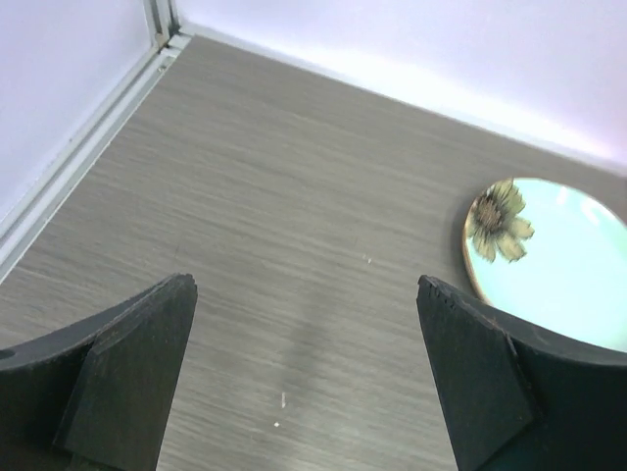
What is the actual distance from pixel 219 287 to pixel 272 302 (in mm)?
47

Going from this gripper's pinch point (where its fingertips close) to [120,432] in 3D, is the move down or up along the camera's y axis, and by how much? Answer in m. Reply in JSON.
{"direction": "down", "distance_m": 0.028}

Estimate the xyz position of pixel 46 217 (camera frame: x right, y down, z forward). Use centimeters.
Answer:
(-23.4, -1.8, 33.3)

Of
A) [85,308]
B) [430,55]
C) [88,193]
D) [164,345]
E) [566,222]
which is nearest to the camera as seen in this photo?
[164,345]

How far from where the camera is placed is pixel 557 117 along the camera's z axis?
45.1 centimetres

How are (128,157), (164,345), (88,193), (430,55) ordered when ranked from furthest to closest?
(430,55) > (128,157) > (88,193) > (164,345)

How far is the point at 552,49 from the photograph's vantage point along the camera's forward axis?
0.391 meters

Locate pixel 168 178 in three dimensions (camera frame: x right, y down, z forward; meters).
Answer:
(-0.140, -0.057, 0.370)

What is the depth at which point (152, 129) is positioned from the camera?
39.5 cm

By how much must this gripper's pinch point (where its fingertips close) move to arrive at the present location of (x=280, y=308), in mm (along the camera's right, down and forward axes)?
(-25, 42, 176)

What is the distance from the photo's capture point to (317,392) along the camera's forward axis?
298 millimetres

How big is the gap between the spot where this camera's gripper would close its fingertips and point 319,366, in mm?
179

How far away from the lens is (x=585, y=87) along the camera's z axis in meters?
0.414

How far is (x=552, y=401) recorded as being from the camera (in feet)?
0.226

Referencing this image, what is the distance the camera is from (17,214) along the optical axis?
32.9 centimetres

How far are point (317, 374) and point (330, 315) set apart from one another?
0.050 m

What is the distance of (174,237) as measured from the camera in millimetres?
341

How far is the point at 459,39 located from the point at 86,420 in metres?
0.463

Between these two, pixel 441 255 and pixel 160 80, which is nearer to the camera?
pixel 441 255

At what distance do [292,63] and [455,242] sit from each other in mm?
292

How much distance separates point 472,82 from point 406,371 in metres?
0.337

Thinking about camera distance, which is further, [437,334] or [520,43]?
[520,43]

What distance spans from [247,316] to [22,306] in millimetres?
174

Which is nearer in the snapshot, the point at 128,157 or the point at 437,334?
the point at 437,334

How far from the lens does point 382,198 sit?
39.4 cm

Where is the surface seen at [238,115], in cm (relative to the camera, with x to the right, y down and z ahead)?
(-8.3, -13.4, 42.0)

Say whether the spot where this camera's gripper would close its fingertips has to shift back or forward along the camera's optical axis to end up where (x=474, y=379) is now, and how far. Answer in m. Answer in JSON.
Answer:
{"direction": "back", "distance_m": 0.049}
